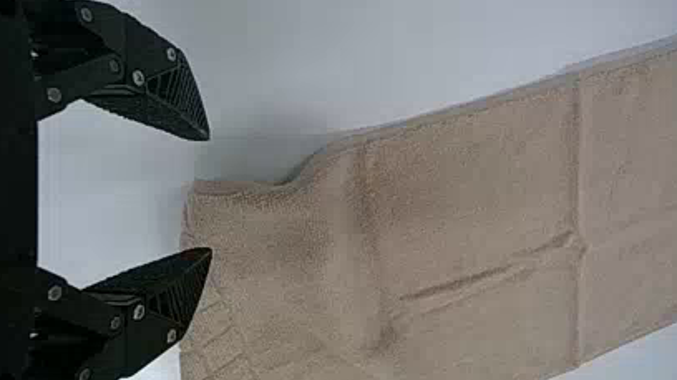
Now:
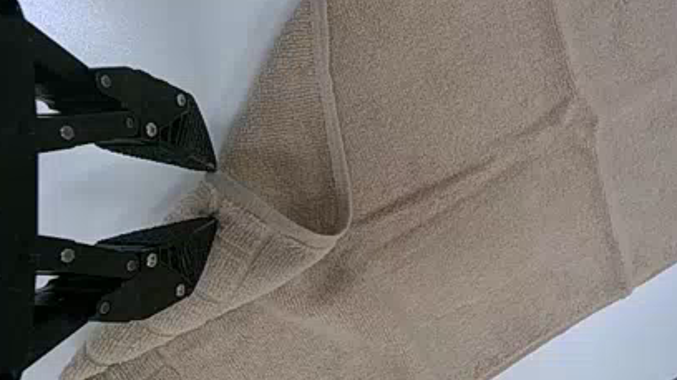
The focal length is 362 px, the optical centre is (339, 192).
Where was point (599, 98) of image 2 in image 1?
[593, 234]
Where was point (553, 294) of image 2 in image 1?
[527, 361]
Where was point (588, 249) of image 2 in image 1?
[558, 334]
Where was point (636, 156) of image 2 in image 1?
[607, 275]
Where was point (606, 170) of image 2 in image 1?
[585, 282]
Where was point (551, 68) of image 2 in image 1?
[566, 211]
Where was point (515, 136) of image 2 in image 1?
[529, 253]
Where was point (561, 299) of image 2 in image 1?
[531, 365]
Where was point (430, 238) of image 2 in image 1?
[454, 313]
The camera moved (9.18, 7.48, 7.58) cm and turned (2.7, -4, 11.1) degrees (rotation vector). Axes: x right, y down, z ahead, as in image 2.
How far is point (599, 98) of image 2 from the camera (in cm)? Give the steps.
Match in image 1: (593, 234)
Lens distortion: small
Without the rotation = (593, 234) rotated by (-2.7, 4, -11.1) degrees = (639, 199)
Parallax in y = 199 - 98 = 101 px
Pixels from centre = 199 - 192 = 7 px
Depth = (focal length · move down - pixels from centre · move ahead) / parallax = (362 · 7.48 - 7 · 7.58) / 101 = (2707.76 - 53.06) / 101 = 2654.7 / 101 = 26.3 cm
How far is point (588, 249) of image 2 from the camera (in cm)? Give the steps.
Match in image 1: (558, 334)
Lens distortion: small
Without the rotation = (558, 334) rotated by (-2.7, 4, -11.1) degrees = (625, 311)
Parallax in y = 311 - 249 = 62 px
Pixels from centre = 311 - 192 = 119 px
Depth = (focal length · move down - pixels from centre · move ahead) / parallax = (362 · 7.48 - 119 · 7.58) / 62 = (2707.76 - 902.02) / 62 = 1805.74 / 62 = 29.1 cm
